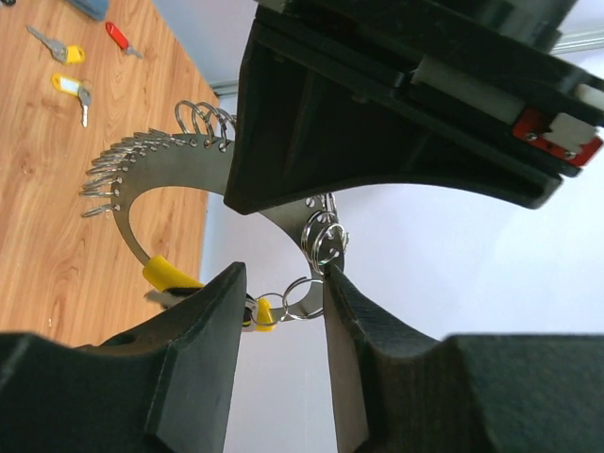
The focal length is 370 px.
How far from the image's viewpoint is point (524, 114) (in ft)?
0.298

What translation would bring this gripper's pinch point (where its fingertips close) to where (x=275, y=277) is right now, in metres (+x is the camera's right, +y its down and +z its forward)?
(-0.046, 0.097, 0.646)

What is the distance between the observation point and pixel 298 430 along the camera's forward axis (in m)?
0.687

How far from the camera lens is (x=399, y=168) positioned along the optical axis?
118 millimetres

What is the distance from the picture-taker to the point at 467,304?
2.287ft

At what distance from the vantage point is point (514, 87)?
0.283ft

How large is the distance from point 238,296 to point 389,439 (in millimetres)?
79

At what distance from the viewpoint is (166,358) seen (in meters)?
0.060

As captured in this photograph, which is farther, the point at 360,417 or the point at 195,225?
the point at 195,225

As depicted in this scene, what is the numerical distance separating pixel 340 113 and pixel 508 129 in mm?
50

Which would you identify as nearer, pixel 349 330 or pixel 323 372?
pixel 349 330

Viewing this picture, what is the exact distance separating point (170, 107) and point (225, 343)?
2.339 ft

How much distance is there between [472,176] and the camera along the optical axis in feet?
0.352

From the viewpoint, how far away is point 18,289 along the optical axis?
1.312 ft

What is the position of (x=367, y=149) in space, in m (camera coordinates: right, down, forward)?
(0.023, -0.025, 0.122)

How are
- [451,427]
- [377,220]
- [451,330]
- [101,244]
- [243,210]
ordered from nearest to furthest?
[451,427], [243,210], [101,244], [451,330], [377,220]

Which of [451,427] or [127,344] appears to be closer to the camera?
[451,427]

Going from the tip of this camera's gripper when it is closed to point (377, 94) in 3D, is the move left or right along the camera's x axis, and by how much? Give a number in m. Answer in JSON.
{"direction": "right", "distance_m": 0.029}

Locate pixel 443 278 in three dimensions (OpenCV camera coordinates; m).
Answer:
(0.284, 0.108, 0.722)

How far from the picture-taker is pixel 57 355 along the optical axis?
0.125 ft

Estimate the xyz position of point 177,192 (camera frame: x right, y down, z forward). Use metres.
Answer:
(-0.243, -0.064, 0.735)

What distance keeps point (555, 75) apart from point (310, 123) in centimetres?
7.0

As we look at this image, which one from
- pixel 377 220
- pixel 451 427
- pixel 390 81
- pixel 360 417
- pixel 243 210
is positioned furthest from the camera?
pixel 377 220

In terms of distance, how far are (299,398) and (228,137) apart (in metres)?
0.659

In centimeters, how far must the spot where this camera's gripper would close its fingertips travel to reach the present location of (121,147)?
10.5

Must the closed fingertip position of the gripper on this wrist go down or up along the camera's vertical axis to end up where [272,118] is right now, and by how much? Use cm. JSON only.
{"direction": "up", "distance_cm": 5.8}

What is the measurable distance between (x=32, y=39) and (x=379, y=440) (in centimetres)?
56.2
